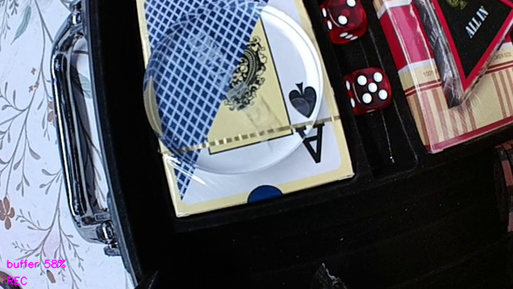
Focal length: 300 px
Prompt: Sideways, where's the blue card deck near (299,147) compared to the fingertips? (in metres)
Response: 0.020m right

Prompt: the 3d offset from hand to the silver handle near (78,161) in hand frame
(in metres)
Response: 0.076m left / 0.020m up / 0.048m forward

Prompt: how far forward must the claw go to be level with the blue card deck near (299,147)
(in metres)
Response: around 0.023m

